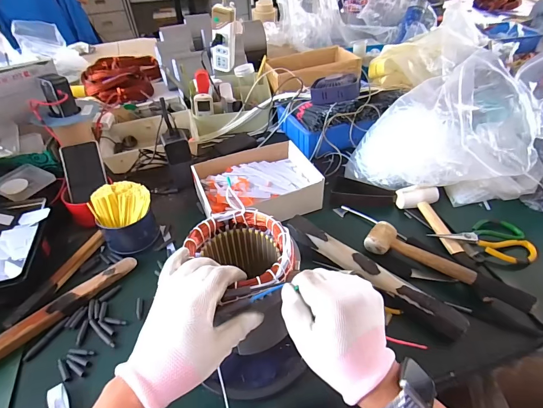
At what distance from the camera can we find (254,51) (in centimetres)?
128.3

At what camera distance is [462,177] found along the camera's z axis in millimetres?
587

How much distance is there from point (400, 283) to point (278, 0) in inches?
48.52

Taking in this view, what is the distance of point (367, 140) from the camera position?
0.749 meters

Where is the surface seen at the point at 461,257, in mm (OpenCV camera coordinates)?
(338, 96, 579)

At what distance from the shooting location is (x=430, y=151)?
0.639 m

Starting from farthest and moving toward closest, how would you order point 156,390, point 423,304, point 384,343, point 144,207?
point 144,207 > point 423,304 > point 384,343 > point 156,390

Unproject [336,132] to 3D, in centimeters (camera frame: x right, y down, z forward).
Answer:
(16.2, -17.8, 81.0)

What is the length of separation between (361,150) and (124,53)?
144.1 cm

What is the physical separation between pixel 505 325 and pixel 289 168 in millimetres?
496

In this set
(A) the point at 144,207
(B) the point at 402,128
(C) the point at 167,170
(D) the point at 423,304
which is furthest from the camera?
(C) the point at 167,170

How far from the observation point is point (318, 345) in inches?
11.85

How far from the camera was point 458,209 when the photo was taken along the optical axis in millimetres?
705

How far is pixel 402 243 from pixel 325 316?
1.125 ft

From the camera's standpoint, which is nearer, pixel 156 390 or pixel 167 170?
pixel 156 390

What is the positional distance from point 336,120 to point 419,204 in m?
0.275

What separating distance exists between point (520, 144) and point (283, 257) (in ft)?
1.668

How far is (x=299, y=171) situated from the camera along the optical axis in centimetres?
75.4

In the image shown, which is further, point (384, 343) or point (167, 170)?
point (167, 170)

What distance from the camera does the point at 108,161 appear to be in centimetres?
80.6

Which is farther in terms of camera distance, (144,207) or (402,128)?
(402,128)

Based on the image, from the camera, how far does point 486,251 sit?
593 mm

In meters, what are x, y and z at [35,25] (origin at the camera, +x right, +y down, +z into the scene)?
(-1.008, -0.761, 1.391)
